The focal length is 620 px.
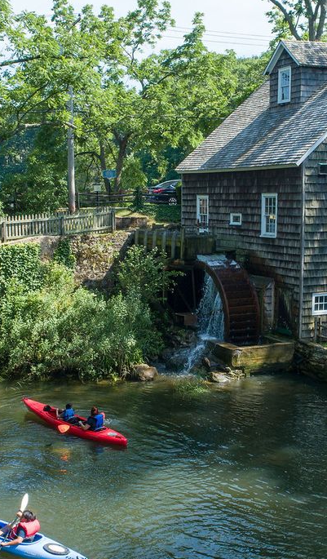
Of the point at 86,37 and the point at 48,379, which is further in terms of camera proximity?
the point at 86,37

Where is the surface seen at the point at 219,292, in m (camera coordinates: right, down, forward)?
(2.12, 0.49, 23.22)

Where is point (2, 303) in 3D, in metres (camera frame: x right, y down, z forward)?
(-5.98, 0.87, 22.93)

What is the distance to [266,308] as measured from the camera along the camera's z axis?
77.1 ft

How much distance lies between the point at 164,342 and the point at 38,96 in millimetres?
10889

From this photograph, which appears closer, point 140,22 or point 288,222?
point 288,222

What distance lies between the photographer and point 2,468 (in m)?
14.7

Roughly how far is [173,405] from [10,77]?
13744 mm

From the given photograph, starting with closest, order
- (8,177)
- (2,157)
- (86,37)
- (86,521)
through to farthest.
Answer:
(86,521) < (86,37) < (8,177) < (2,157)

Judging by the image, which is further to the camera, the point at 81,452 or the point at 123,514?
the point at 81,452

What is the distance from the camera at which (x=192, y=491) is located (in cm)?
1382

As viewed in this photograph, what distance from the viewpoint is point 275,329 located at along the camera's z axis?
23571 mm

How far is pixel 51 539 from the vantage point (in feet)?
39.2

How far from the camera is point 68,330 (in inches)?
854

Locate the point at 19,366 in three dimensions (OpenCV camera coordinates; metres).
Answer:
(-4.95, 3.01, 21.38)

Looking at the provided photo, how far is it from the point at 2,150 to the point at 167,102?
9.50 metres

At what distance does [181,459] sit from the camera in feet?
50.4

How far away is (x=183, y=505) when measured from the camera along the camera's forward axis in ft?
43.5

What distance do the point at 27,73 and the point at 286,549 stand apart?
62.0 ft

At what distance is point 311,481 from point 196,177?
54.9ft

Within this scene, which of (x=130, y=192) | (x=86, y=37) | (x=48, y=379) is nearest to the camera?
(x=48, y=379)

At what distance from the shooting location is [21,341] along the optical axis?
21057 millimetres

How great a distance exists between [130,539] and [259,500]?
10.3 feet
